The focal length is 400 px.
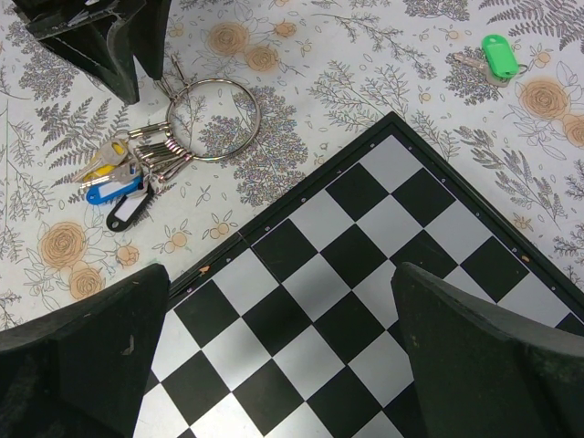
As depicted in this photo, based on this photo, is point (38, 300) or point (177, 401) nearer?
point (177, 401)

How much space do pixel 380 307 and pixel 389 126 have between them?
0.143 meters

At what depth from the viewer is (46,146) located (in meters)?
0.347

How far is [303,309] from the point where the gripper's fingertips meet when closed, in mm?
137

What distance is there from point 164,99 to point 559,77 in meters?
0.351

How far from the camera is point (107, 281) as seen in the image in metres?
0.310

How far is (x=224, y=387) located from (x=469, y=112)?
0.972 ft

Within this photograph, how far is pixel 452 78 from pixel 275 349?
0.276 meters

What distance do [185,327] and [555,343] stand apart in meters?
0.245

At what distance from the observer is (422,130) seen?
339 millimetres

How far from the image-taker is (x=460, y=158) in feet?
1.084

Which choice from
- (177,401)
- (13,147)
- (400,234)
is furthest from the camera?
(13,147)

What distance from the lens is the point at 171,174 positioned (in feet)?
1.095

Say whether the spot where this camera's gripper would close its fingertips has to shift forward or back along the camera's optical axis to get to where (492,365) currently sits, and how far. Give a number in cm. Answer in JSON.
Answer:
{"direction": "back", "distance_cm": 6.9}

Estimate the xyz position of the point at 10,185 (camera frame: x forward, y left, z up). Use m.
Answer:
(0.337, 0.247, 0.029)

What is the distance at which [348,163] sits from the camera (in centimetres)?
31.1

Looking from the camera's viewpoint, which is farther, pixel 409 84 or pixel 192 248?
pixel 409 84

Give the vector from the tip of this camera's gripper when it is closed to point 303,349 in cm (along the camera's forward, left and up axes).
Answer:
(12.1, -1.2, -6.9)

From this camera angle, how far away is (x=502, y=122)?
0.339m

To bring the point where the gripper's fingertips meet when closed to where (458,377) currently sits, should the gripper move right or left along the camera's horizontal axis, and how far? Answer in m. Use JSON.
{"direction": "right", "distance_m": 0.045}

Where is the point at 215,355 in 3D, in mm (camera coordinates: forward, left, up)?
(271, 53, -95)

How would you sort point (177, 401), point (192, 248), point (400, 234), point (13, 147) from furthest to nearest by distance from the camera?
point (13, 147) → point (192, 248) → point (400, 234) → point (177, 401)

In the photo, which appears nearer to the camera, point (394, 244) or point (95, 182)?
point (394, 244)

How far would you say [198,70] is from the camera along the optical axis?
365 millimetres

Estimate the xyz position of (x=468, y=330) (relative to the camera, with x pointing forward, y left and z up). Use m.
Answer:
(0.090, -0.040, -0.026)

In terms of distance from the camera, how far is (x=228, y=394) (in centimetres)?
26.3

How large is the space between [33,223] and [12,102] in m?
0.126
